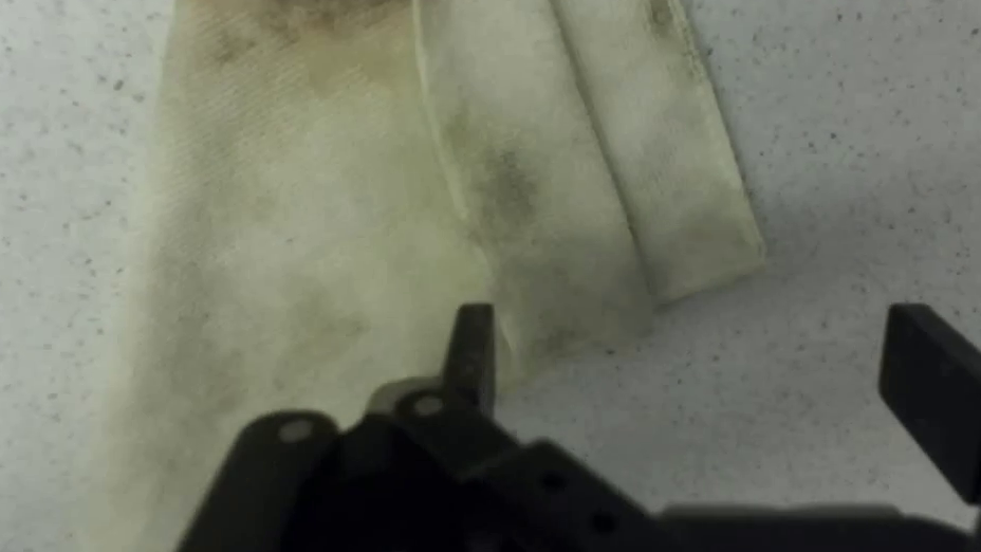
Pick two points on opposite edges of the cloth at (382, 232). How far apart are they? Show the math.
Physical span ≈ 19.8 cm
Edges: (139, 232), (757, 232)
Span in the image = 757 - 139 = 618 px
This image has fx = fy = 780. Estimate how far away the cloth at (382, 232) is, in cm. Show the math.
Depth = focal length · physical span / span in the image = 780 · 19.8 / 618 = 25.0 cm
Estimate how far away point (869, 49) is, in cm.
24.9
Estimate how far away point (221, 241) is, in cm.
23.8
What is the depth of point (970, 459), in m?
0.131
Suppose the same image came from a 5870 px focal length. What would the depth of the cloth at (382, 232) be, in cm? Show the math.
Depth = focal length · physical span / span in the image = 5870 · 19.8 / 618 = 188.1 cm
